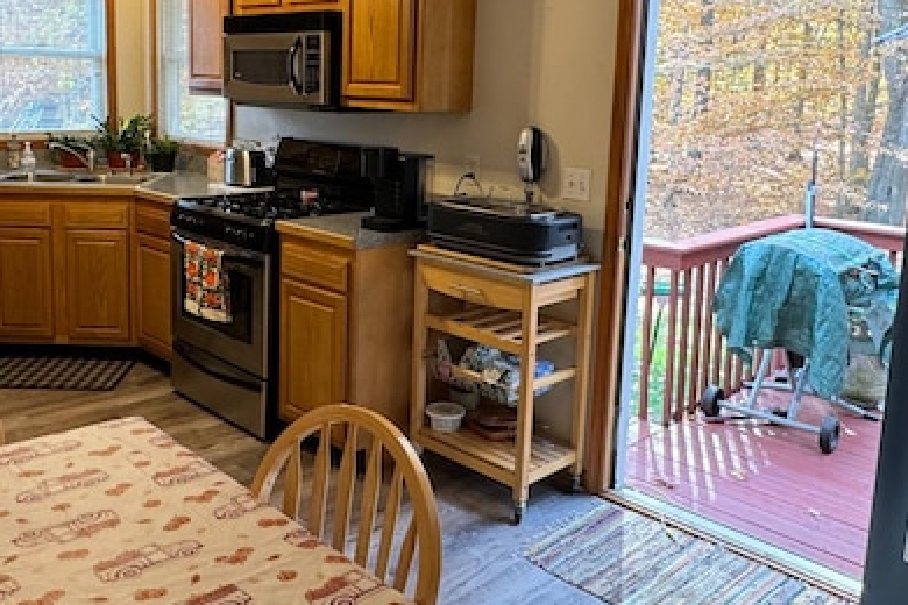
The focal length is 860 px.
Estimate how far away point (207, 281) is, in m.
3.730
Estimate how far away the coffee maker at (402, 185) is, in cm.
351.0
